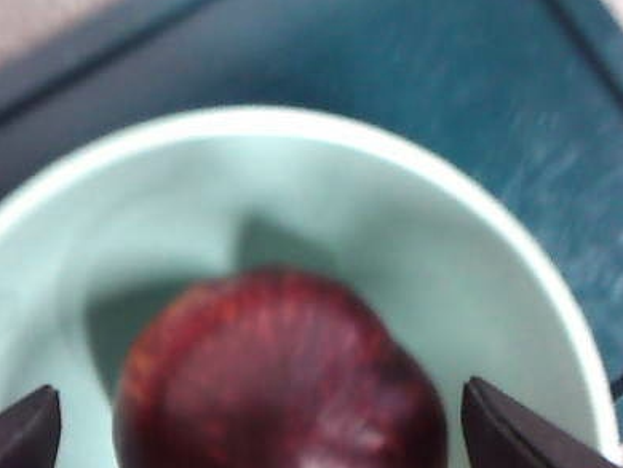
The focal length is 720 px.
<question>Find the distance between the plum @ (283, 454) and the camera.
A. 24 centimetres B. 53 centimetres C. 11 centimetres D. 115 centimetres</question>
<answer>C</answer>
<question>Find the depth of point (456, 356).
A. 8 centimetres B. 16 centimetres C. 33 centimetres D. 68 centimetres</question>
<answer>B</answer>
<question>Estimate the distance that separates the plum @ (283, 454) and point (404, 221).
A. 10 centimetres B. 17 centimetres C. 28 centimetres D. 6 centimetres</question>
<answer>D</answer>
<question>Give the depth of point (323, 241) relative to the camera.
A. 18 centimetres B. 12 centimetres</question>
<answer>A</answer>
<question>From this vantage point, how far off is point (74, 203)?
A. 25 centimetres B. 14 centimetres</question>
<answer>B</answer>
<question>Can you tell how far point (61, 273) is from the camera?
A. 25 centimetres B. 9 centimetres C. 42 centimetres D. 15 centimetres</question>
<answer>D</answer>
